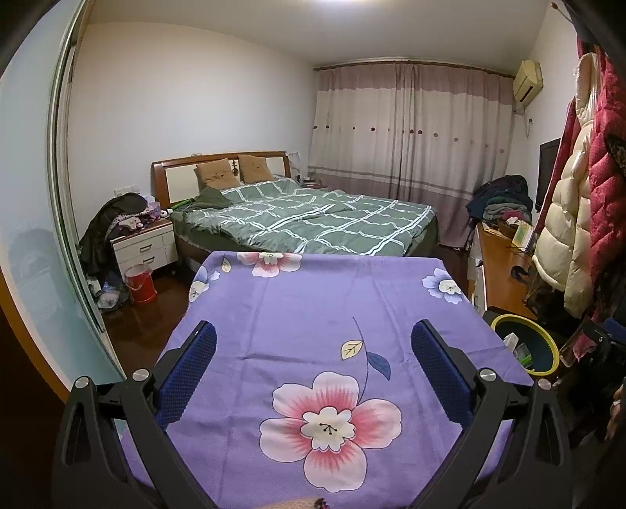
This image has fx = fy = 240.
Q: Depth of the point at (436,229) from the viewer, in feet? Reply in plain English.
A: Maybe 7 feet.
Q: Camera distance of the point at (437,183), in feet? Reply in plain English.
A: Roughly 9 feet from the viewpoint.
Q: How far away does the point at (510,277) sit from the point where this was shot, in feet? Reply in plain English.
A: 3 feet from the camera.
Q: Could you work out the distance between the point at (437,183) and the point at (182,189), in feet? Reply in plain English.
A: I'd say 10 feet.
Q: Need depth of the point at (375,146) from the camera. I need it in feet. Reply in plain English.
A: It's 10 feet away.
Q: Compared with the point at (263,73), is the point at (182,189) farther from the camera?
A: no
